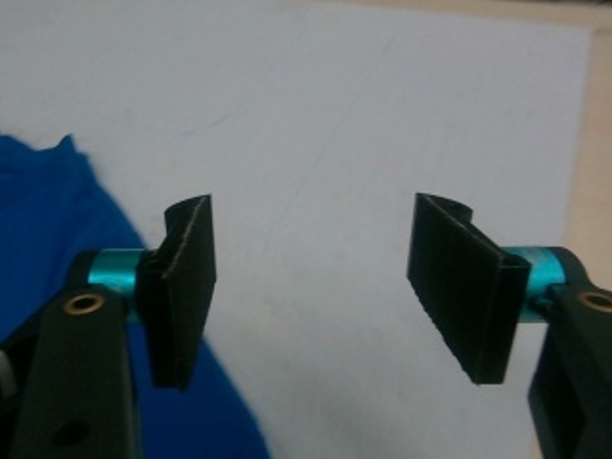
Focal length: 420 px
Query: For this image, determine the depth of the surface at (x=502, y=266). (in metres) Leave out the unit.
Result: 0.077
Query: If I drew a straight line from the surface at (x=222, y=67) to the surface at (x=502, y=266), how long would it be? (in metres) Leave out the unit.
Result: 0.284
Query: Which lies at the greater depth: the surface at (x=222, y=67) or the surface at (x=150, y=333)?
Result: surface at (x=222, y=67)
